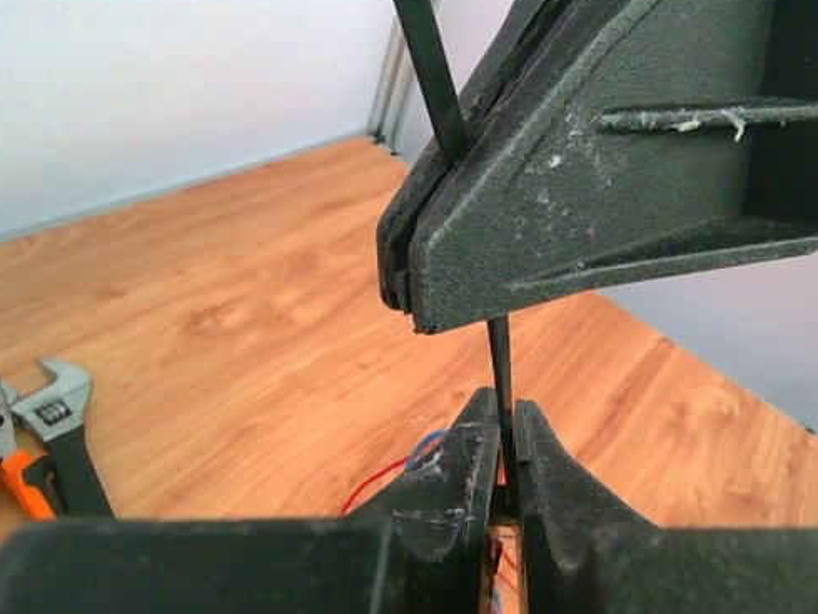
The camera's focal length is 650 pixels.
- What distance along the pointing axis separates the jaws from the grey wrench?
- 128 mm from the fingertips.
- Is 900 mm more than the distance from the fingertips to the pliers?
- yes
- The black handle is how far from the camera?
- Close to 373 mm.
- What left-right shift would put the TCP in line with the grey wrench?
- Roughly 283 mm to the left for the grey wrench.
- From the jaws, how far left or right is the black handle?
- Roughly 248 mm to the left.
